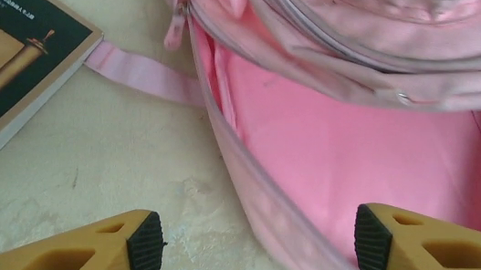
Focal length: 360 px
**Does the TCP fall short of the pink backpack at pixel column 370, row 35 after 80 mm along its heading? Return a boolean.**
True

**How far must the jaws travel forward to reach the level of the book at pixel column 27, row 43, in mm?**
Still 166 mm.

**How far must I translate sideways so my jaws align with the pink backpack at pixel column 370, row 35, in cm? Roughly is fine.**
It's 7 cm right.

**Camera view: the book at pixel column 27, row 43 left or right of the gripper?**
From what I can see, left.

